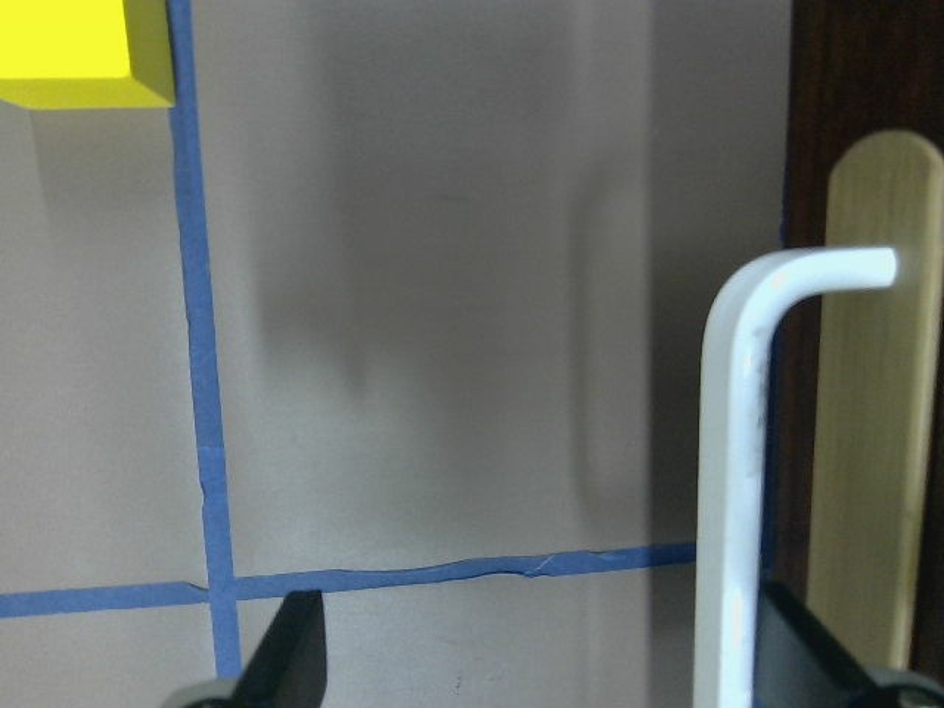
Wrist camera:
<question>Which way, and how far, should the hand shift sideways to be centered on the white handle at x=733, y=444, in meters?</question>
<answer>Right 0.040 m.</answer>
